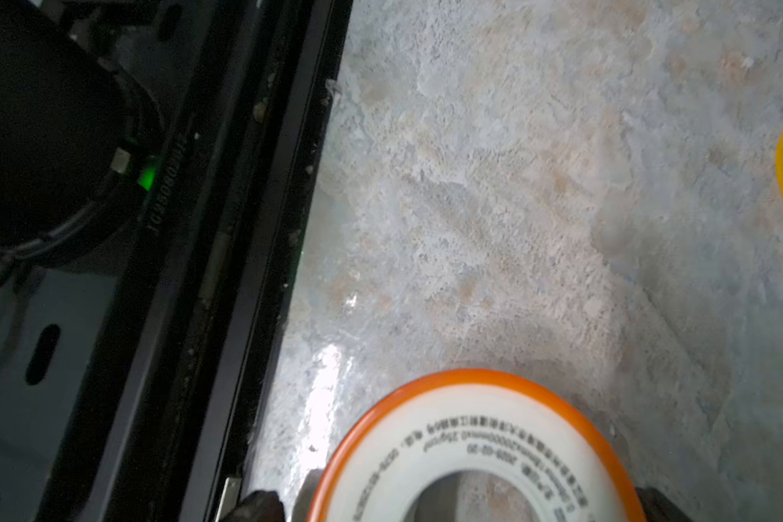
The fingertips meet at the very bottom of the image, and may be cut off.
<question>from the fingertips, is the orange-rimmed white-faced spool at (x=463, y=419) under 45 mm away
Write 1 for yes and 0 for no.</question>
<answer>1</answer>
